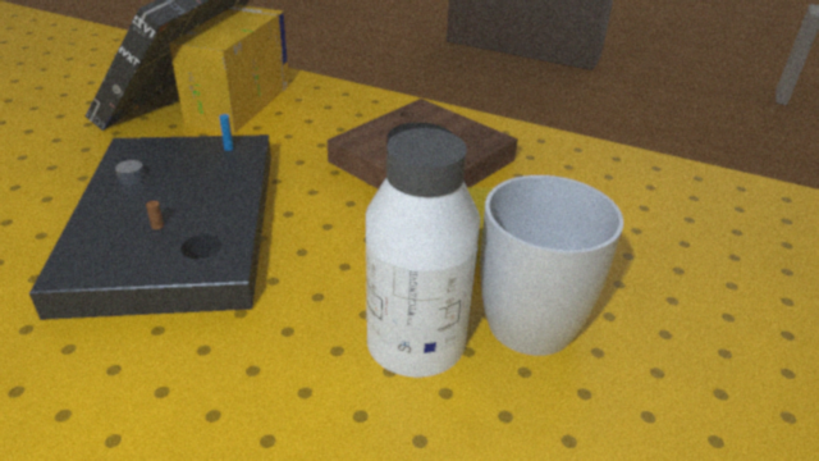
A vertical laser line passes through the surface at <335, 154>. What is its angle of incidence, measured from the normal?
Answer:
about 90°
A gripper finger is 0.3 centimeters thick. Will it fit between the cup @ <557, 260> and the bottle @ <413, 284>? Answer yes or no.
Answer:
yes
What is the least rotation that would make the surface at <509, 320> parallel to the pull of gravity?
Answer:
about 10°
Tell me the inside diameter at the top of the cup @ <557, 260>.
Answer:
about 5.5 centimeters
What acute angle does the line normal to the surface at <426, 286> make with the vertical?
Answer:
about 90°
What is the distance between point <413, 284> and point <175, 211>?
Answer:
about 16.3 centimeters
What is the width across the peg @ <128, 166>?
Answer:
about 1.4 centimeters
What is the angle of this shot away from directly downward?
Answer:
about 54°
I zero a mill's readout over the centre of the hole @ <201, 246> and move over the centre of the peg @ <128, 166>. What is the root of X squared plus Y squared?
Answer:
about 8.4 centimeters
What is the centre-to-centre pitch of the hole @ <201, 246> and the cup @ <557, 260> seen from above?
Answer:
about 16.8 centimeters
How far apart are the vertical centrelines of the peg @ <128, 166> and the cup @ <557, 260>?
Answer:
about 24.0 centimeters
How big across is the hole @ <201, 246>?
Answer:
about 2.0 centimeters
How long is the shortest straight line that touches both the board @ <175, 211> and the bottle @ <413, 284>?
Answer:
about 5.9 centimeters
